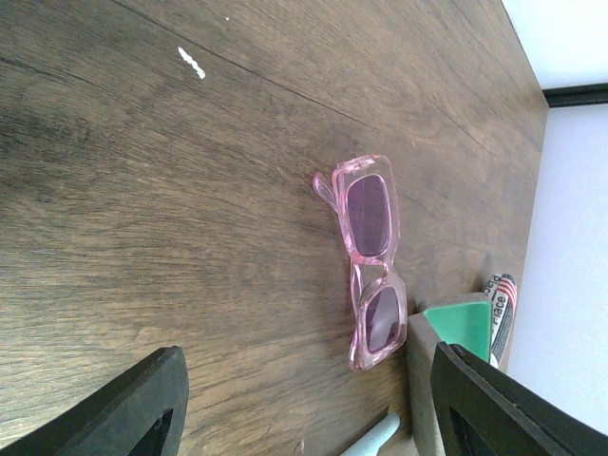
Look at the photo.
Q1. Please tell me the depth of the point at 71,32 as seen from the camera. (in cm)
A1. approx. 12.0 cm

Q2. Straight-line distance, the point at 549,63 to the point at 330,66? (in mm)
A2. approx. 594 mm

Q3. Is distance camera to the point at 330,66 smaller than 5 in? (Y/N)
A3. N

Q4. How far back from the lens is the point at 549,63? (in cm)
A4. approx. 62.2 cm

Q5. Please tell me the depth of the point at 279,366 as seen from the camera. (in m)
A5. approx. 0.217 m

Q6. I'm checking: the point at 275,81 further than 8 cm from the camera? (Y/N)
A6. Y

